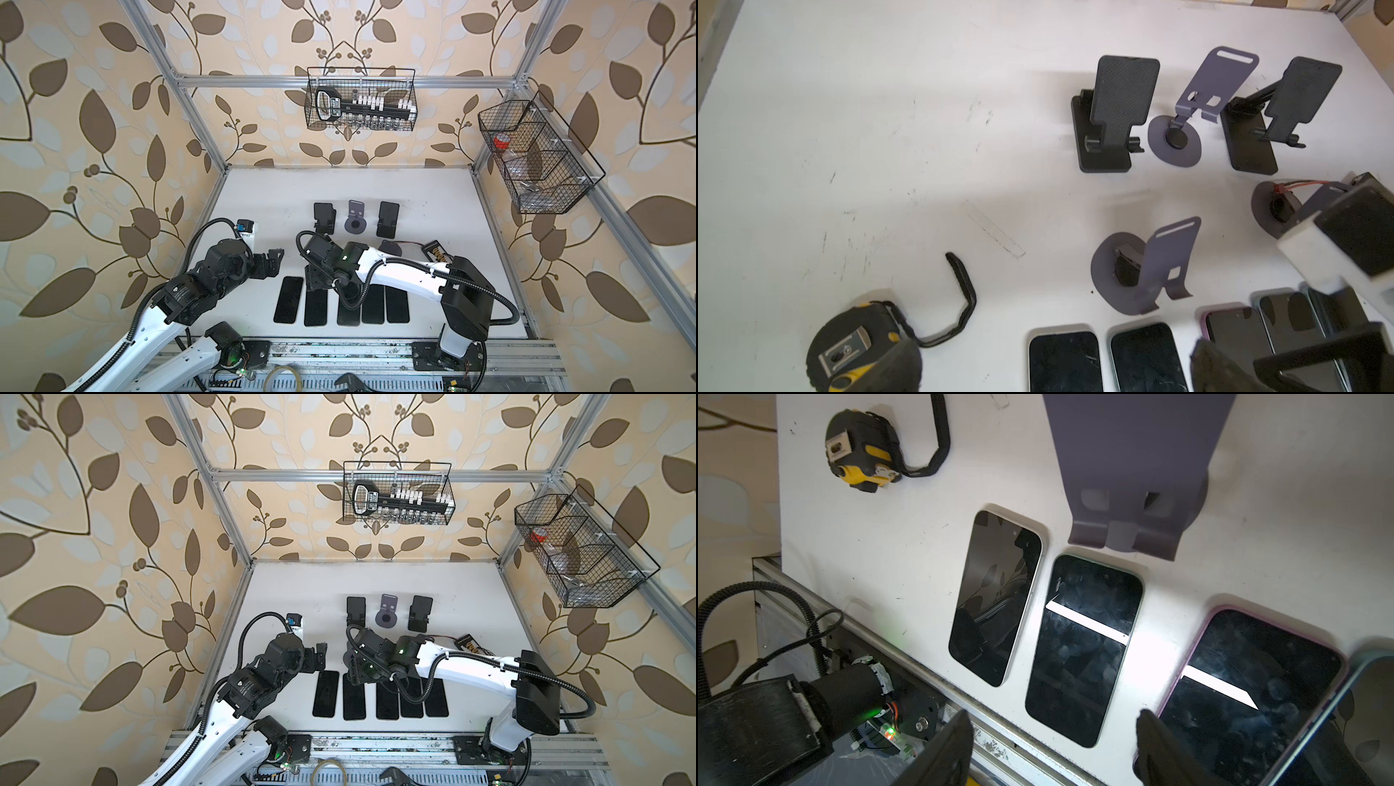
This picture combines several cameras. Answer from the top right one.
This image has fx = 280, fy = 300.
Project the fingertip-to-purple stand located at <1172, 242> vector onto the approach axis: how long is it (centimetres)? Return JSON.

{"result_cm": 13.3}

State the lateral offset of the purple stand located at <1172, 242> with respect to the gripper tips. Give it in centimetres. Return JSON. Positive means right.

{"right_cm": 10.1}

